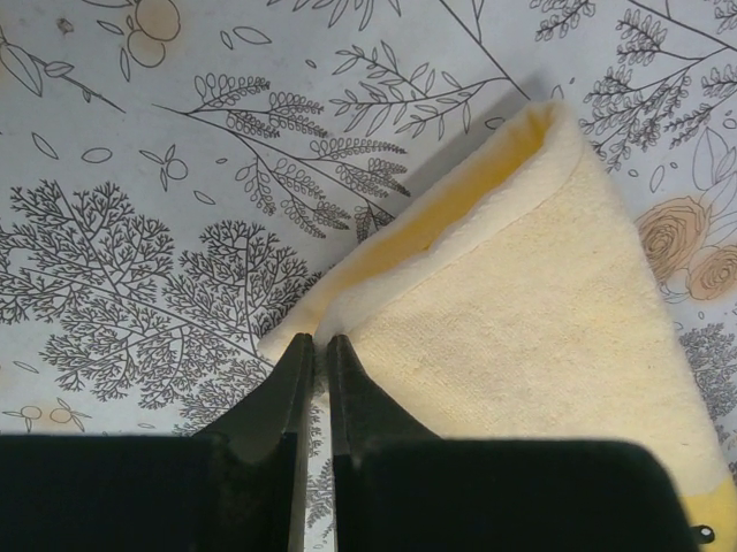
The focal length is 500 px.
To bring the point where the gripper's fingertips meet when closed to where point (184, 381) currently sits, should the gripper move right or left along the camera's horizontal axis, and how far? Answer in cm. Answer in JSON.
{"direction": "left", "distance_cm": 4.9}

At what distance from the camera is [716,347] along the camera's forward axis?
24.9 cm

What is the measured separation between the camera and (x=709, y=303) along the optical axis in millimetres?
229

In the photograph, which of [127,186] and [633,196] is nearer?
[127,186]

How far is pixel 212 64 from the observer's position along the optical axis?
12.0 centimetres

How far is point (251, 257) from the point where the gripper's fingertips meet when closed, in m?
0.034

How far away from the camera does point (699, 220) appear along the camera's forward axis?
20.0cm

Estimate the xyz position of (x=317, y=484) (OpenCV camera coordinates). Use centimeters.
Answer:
(-2.3, 9.2, 21.6)

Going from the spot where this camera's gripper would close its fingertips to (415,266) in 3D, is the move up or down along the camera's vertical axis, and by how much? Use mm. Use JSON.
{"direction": "up", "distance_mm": 24}

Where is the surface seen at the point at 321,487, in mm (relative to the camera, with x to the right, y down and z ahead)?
(-21, 94, 217)

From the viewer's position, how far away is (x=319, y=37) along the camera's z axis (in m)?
0.125

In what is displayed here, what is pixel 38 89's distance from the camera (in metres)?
0.111

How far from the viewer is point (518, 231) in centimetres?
15.7

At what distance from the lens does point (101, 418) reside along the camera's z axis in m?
0.164

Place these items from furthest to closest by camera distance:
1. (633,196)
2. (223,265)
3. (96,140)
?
1. (633,196)
2. (223,265)
3. (96,140)

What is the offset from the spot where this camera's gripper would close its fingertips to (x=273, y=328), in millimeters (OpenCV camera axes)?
(-18, -3, 18)

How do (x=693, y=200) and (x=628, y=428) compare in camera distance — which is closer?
(x=693, y=200)

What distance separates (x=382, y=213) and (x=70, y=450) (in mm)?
131

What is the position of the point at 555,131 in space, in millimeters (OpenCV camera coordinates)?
(51, -40, 141)

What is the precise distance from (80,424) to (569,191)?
17.8cm

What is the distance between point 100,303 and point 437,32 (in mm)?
123

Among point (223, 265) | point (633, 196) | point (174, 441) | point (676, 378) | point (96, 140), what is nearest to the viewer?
point (174, 441)

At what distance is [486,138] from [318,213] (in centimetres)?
5.6

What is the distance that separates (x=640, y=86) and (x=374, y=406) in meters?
0.137

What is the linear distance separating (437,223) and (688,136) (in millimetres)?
98

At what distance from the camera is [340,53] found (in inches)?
5.04
